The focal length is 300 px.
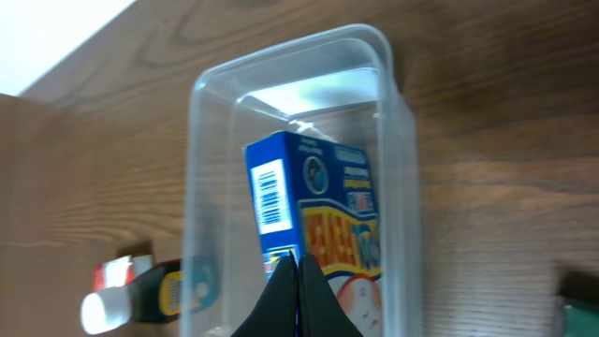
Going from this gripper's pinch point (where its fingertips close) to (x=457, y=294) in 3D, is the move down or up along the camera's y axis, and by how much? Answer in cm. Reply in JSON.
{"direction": "down", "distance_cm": 4.8}

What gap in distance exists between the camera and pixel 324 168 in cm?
17.7

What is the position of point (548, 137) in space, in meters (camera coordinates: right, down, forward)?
(0.149, -0.018, 0.177)

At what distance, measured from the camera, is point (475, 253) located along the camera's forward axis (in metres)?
0.192

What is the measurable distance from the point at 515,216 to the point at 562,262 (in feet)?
0.106

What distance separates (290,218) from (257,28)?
9.16 inches

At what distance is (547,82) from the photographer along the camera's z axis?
18.0cm

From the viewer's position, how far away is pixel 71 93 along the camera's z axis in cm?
53.1

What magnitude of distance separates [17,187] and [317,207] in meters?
0.767

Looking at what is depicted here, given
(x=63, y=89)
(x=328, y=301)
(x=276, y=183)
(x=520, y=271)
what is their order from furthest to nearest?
(x=63, y=89) → (x=520, y=271) → (x=276, y=183) → (x=328, y=301)

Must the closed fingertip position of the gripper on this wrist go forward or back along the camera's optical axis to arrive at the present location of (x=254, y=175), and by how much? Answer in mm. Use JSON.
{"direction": "forward", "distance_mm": 69}

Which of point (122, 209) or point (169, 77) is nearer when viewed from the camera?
point (169, 77)

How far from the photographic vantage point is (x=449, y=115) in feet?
0.678

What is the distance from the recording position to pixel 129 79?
0.430m

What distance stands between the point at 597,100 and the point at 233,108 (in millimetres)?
220

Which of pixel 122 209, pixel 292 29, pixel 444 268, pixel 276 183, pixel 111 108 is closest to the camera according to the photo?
pixel 276 183

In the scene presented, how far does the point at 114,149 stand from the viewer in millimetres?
437

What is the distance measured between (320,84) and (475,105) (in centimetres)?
10.3

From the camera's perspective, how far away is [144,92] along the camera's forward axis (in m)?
0.408

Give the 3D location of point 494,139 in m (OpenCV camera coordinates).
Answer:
(0.126, -0.018, 0.192)

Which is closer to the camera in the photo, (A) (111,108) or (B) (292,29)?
(B) (292,29)

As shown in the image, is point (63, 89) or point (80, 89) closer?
point (80, 89)

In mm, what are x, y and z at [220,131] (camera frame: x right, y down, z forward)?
(-53, -25, 213)

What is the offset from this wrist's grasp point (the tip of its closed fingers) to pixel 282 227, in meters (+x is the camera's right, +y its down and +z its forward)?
(-0.007, -0.005, 0.056)

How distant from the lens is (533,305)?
175 millimetres

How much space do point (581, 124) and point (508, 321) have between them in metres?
0.122

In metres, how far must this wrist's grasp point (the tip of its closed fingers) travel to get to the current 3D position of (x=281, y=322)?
0.038
